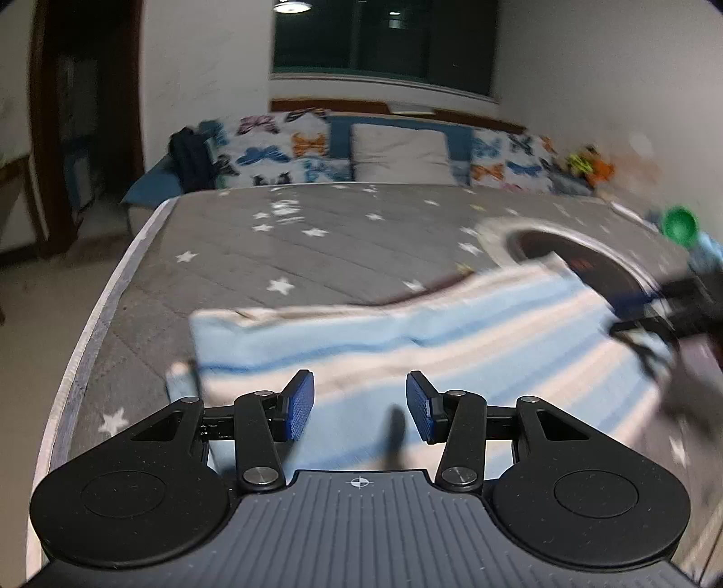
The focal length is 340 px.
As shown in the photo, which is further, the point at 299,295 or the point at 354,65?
the point at 354,65

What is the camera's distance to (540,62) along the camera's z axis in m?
1.96

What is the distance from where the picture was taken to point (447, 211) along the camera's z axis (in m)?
0.52

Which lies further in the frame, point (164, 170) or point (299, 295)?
point (164, 170)

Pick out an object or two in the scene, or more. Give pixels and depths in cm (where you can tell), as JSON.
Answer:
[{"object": "striped cloth", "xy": [407, 344]}, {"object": "grey star-print table", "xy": [271, 253], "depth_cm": 34.7}]

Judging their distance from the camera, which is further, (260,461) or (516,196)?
(516,196)

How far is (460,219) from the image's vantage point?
0.49 m

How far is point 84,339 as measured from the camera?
20.8cm

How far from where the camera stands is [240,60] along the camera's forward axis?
4.878 feet

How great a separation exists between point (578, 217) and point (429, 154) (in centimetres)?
139.4

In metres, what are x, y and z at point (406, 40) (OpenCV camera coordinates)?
(0.395, -2.151, 2.220)

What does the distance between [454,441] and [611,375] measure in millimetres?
222

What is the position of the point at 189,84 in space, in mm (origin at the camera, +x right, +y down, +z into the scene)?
(-966, -1212, 1462)

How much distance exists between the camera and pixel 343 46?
213.5cm

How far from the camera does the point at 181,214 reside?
435mm

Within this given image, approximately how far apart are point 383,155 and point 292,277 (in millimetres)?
1662

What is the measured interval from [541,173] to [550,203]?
1.61 metres

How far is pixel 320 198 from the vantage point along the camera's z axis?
508 millimetres
